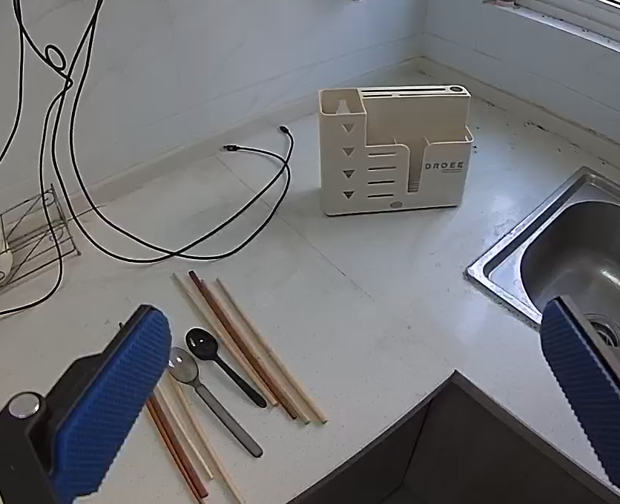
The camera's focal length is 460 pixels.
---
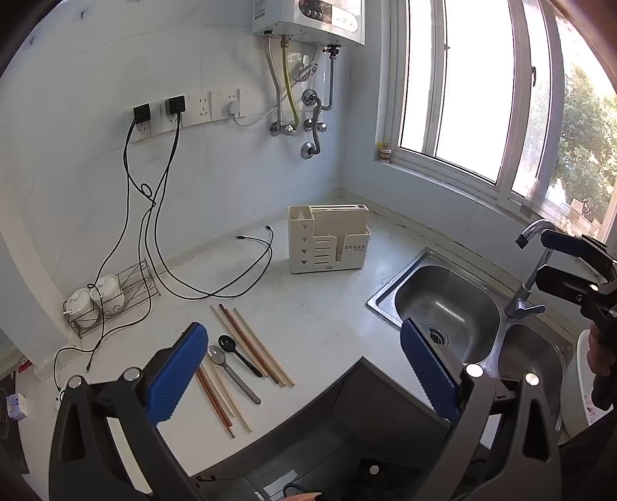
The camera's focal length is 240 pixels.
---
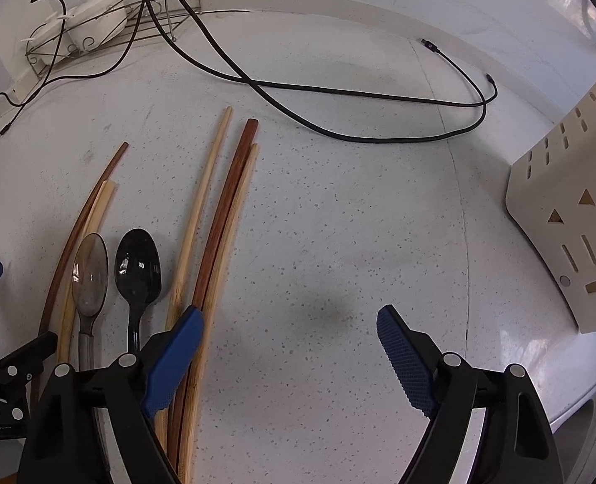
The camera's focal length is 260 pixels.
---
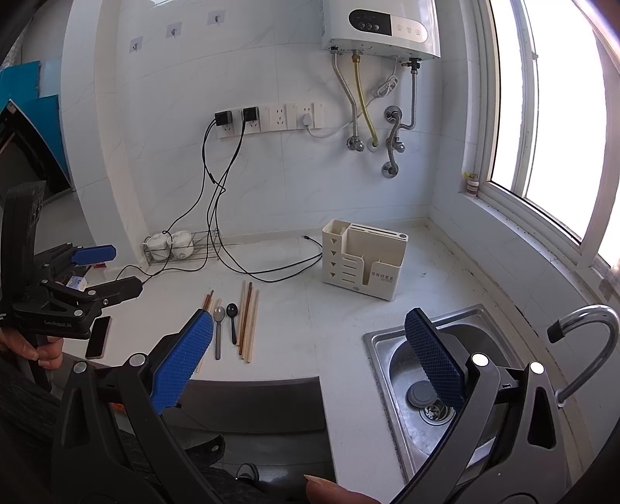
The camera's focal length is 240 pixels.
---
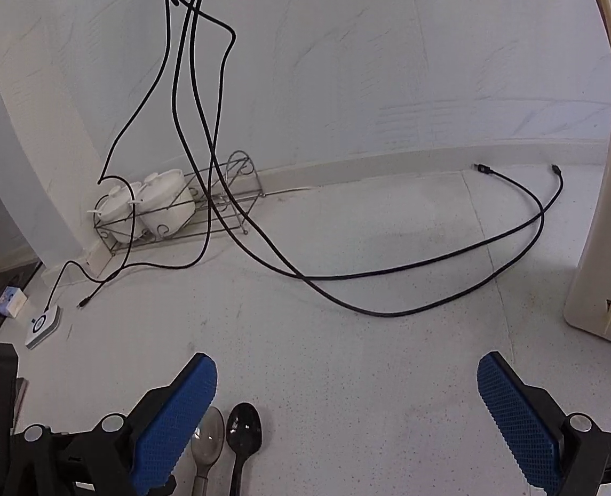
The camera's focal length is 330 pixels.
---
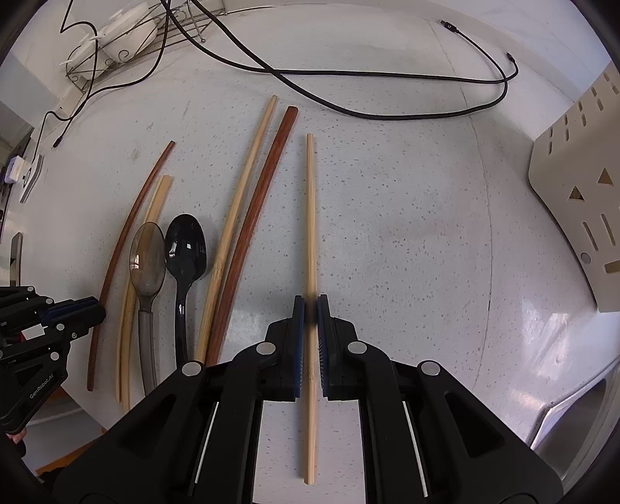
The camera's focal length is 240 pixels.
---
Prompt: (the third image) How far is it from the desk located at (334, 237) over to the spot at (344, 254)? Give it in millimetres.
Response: 11 mm.

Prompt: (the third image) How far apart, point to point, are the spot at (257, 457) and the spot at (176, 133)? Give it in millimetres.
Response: 216 mm.

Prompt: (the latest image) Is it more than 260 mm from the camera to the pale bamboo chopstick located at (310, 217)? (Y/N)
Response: N.

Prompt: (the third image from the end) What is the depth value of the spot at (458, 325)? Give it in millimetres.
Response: 514 mm.

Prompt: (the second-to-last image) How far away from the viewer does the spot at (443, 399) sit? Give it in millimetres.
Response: 198 mm.

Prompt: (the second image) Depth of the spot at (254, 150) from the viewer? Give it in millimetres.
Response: 680 mm.

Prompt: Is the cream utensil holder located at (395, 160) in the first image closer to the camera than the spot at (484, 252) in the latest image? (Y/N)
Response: N.

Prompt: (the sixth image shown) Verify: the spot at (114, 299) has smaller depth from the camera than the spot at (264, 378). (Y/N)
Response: N.

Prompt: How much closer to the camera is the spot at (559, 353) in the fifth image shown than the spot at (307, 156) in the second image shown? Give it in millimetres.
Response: 639 mm.

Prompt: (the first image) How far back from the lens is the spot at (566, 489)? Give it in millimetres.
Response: 498 mm.

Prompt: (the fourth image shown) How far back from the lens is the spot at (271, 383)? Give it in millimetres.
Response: 441 mm.

